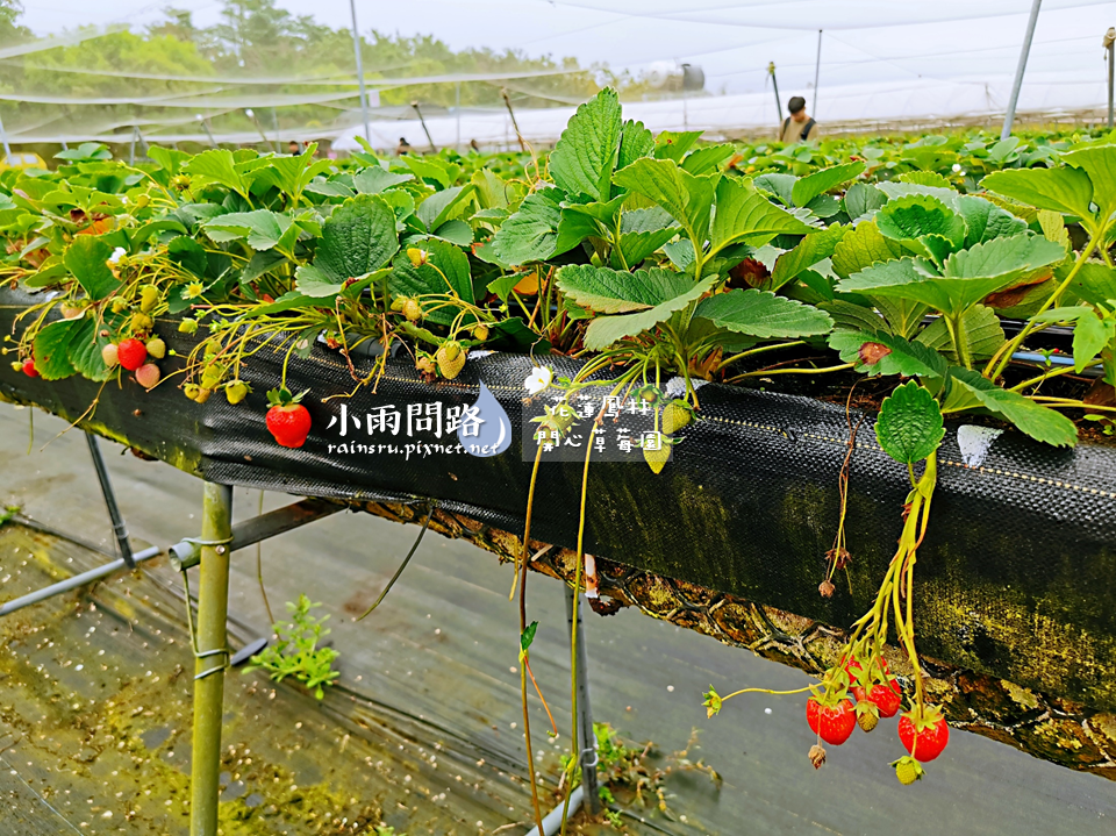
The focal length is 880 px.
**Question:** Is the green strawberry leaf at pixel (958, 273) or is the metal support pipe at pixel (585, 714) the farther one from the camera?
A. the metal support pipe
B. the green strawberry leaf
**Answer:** A. the metal support pipe

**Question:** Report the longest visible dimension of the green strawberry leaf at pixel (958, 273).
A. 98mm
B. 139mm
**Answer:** B. 139mm

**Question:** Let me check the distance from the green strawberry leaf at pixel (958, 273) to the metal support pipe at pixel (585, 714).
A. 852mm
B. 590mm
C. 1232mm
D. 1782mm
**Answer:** A. 852mm

